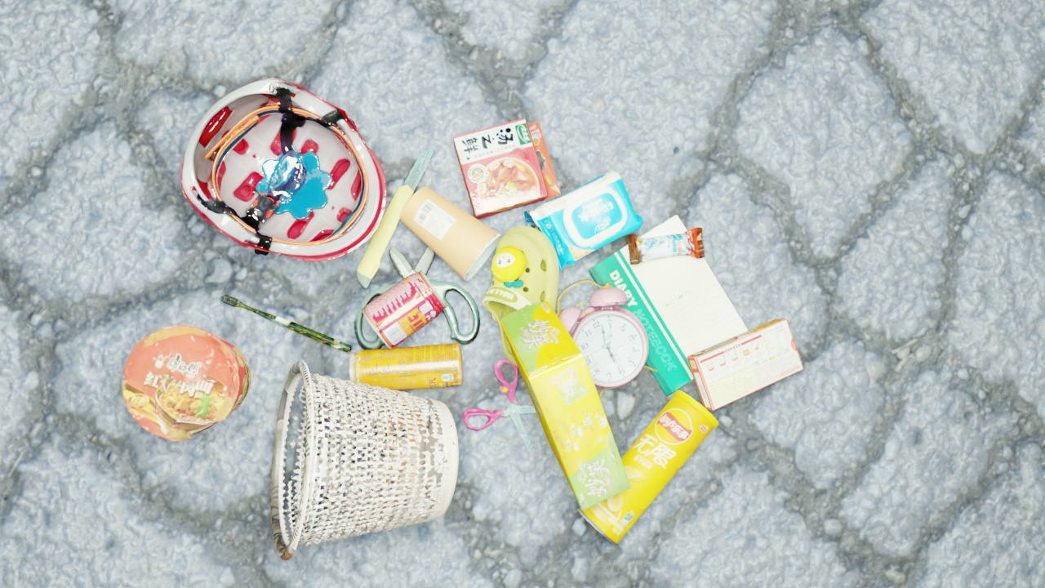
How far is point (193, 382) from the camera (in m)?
0.898
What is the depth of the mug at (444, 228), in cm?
100.4
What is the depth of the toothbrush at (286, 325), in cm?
100.8
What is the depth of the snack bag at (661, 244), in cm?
103.2
